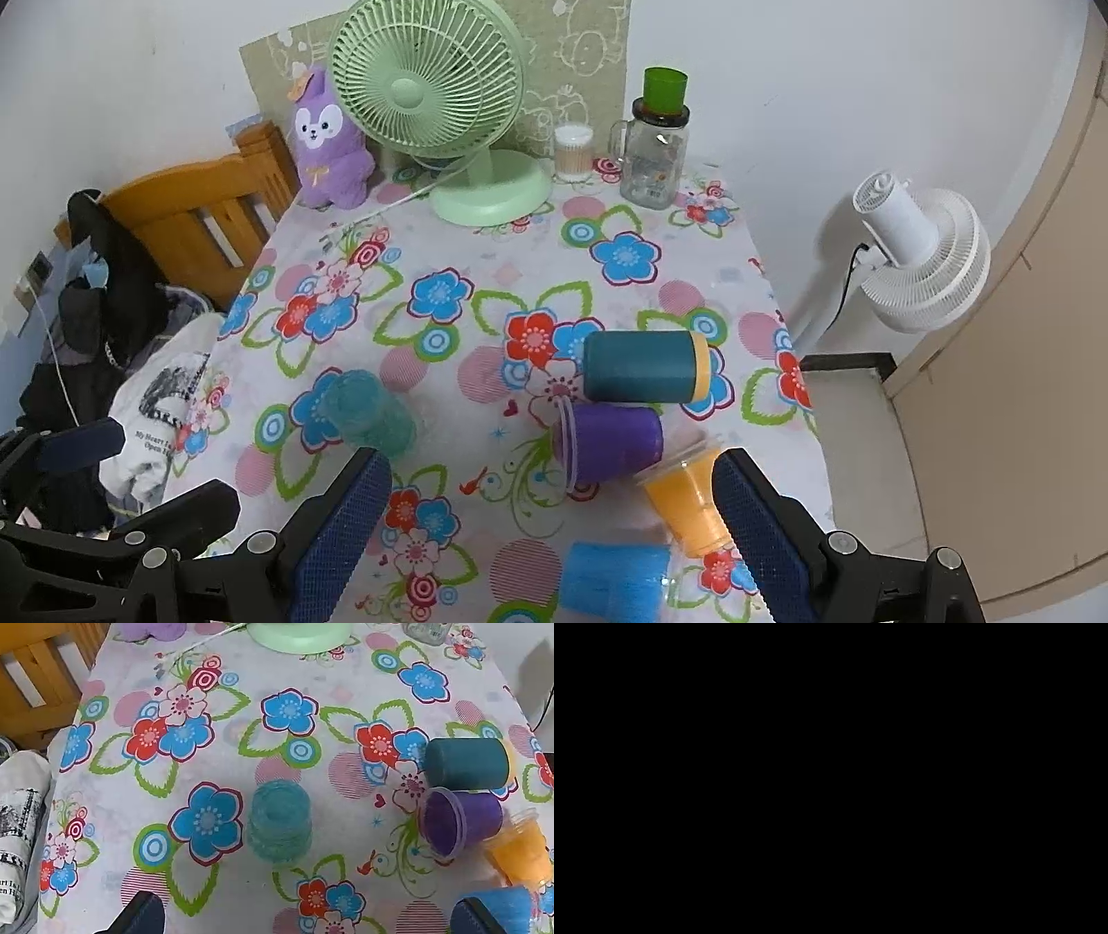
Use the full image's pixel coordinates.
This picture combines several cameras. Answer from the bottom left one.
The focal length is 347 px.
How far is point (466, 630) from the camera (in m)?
0.585
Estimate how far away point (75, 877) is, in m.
0.324
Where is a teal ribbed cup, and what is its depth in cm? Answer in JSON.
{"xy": [278, 821], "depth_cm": 29.2}
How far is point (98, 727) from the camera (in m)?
0.420
